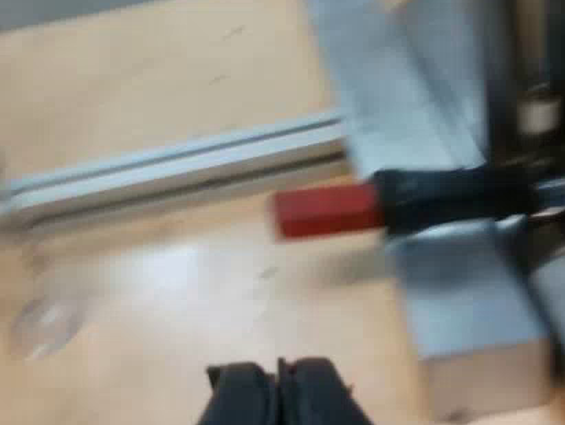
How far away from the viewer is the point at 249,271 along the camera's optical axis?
46.2cm

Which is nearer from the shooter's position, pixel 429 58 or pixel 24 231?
pixel 24 231

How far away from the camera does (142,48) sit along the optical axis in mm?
664

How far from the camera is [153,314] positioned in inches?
17.75

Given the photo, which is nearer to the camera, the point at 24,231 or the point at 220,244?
the point at 24,231

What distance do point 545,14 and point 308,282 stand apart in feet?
0.589

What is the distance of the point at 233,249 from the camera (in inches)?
18.80

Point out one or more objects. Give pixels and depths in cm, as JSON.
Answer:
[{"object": "silver espresso machine", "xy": [473, 295], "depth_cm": 35.8}, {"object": "pale wooden desk", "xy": [128, 88], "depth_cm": 62.3}]

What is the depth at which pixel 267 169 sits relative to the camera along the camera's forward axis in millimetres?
506

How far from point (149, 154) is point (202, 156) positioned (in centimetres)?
3.6

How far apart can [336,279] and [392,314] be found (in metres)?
0.039

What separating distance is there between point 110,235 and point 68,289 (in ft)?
0.152

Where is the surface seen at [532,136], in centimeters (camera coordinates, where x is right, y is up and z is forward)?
(11.8, 3.6, 39.9)

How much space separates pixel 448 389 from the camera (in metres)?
0.353

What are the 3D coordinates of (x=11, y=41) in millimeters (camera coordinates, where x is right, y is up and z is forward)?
(-230, 145, 711)

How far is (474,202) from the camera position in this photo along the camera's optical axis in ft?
1.190

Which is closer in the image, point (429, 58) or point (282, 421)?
point (282, 421)

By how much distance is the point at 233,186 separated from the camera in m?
0.506
